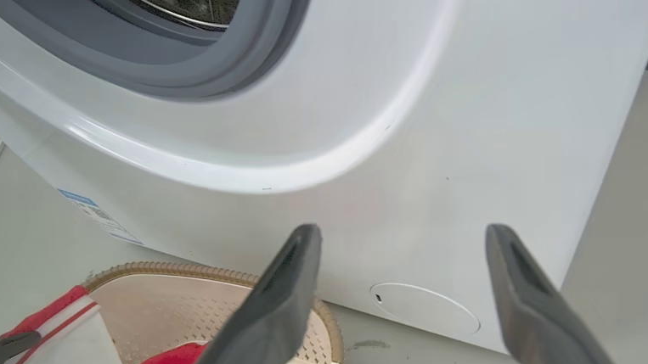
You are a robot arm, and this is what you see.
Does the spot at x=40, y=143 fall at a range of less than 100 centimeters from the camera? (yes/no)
Yes.
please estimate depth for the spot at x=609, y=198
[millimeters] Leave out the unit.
529
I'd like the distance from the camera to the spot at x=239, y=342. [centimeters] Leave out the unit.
8
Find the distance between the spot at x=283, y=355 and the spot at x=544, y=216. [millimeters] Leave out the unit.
204
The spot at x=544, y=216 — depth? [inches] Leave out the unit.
9
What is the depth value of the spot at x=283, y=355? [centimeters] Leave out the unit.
8
